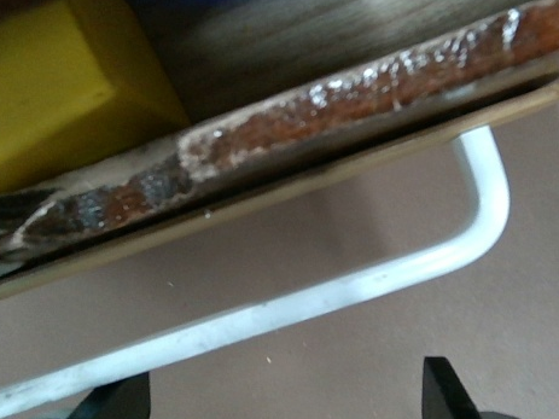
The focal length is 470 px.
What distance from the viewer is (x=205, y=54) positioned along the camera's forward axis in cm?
19.1

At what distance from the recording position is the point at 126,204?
3.95 inches

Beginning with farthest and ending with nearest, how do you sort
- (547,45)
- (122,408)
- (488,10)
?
1. (488,10)
2. (122,408)
3. (547,45)

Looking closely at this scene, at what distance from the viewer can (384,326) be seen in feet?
0.86

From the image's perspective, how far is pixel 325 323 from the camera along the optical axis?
0.27 meters

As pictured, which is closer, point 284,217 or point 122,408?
point 122,408

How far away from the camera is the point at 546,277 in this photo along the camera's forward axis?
0.810ft

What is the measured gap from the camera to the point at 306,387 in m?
0.27

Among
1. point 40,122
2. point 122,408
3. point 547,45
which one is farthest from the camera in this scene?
point 122,408

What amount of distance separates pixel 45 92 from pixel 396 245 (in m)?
0.20

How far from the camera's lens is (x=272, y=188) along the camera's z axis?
12.0cm

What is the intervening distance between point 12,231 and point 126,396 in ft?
0.21

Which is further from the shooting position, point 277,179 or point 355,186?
point 355,186

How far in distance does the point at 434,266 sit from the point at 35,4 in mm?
100

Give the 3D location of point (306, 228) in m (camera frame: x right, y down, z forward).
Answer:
(0.016, 0.011, 0.273)

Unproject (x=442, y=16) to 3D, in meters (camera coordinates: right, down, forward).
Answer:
(0.063, -0.075, 0.176)

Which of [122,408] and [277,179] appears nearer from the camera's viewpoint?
[277,179]

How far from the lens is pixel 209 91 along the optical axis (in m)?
0.19

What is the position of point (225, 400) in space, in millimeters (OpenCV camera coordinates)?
(-31, 112, 277)

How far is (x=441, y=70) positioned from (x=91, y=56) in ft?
0.26

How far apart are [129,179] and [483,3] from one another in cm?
15.1

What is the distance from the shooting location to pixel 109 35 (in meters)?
0.13

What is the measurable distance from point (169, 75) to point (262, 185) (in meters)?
0.09
